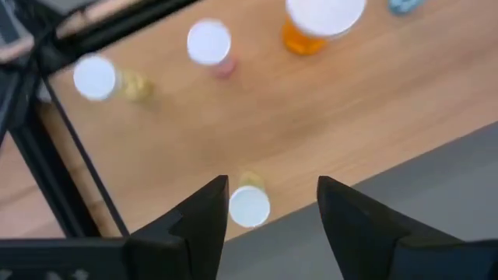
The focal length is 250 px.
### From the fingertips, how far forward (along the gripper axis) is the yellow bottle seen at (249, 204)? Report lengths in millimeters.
~42 millimeters

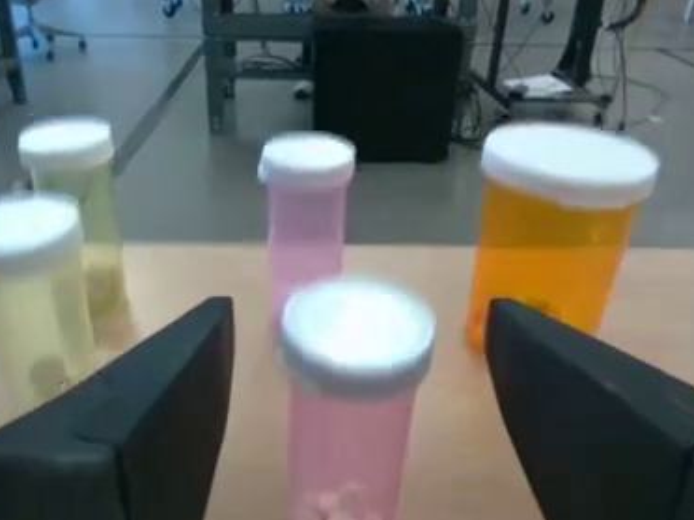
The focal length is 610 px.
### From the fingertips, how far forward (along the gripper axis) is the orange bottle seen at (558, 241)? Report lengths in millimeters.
~54 millimeters

